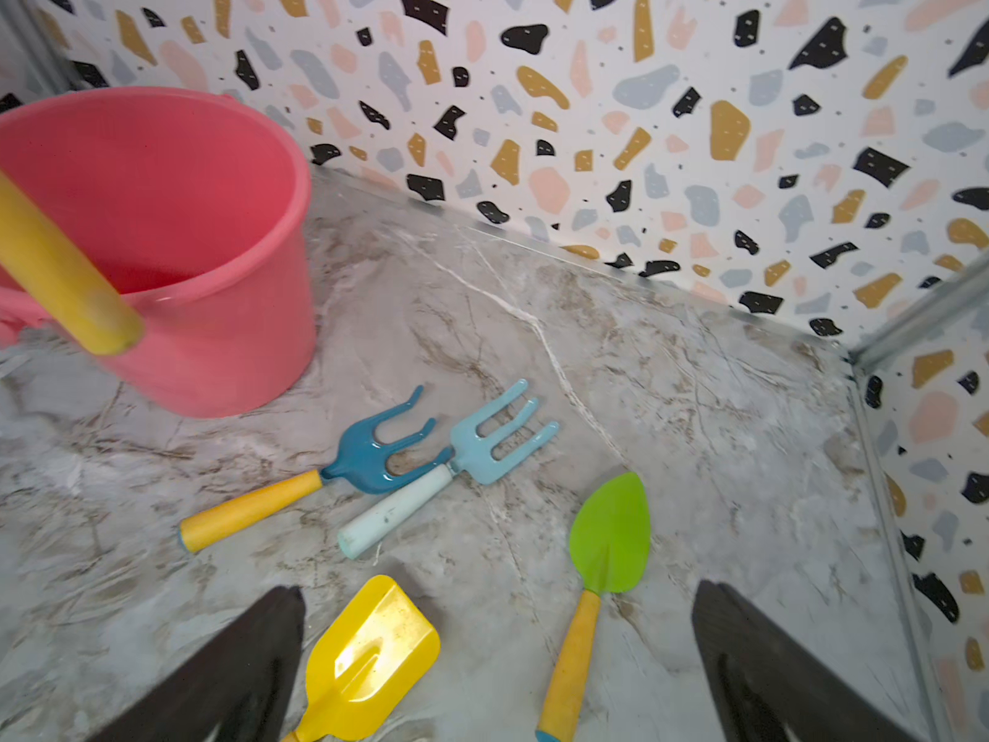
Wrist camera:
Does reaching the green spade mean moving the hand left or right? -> right
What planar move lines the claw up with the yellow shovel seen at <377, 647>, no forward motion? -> 0.093 meters to the left, then 0.218 meters down
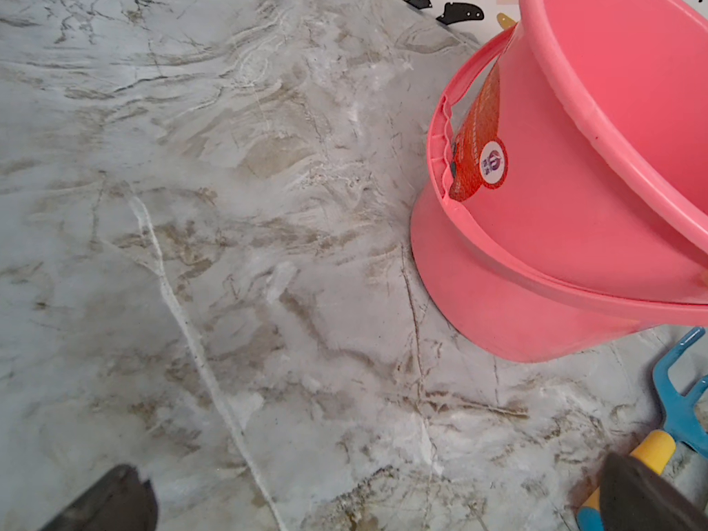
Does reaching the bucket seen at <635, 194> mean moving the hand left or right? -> right
